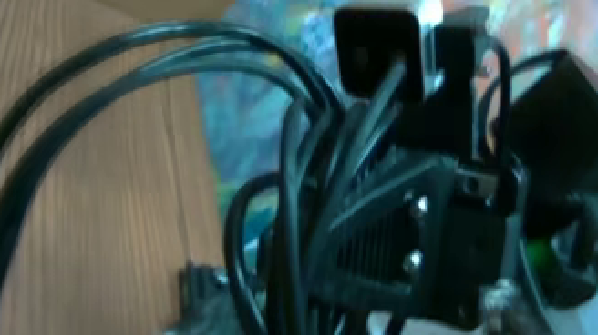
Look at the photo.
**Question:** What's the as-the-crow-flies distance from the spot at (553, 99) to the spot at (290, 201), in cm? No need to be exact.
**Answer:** 16 cm

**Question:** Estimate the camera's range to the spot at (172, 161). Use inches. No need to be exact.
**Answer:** 27 in

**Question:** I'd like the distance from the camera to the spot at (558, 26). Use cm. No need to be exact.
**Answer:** 105 cm

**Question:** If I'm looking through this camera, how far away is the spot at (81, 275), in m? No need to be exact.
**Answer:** 0.52 m

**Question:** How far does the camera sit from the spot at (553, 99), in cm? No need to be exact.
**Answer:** 28 cm

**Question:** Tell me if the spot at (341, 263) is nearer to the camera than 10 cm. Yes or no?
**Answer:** no

